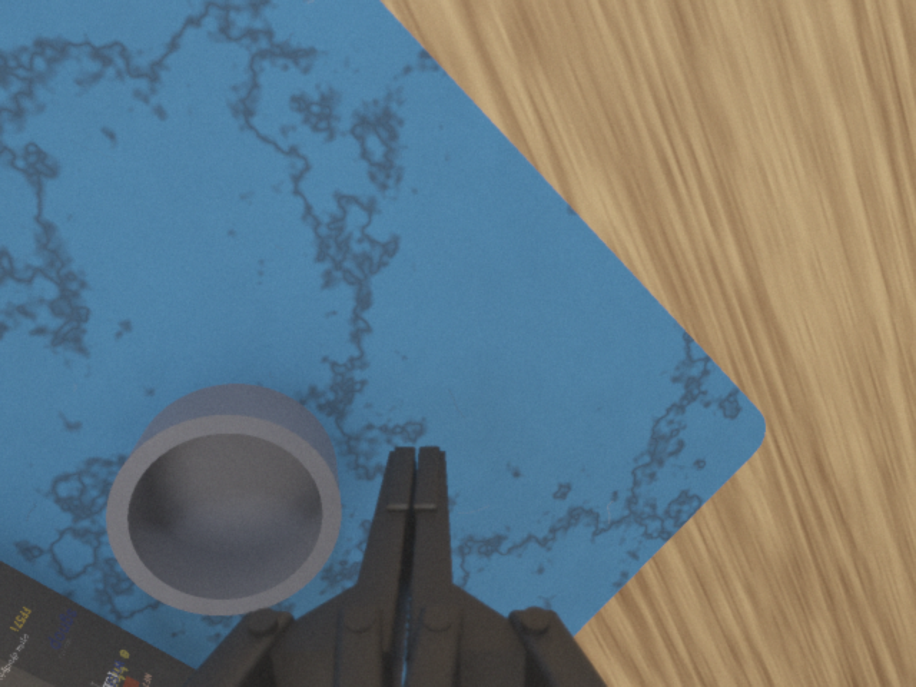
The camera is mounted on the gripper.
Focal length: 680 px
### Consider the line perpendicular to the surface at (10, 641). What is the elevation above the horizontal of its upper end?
0 deg

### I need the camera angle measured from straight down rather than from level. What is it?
20 deg

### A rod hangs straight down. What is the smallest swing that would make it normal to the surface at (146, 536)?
90 deg

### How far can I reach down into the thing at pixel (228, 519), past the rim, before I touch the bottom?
2.2 cm

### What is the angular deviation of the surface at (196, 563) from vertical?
1 deg

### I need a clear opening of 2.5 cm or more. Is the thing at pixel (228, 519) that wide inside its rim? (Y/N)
Y

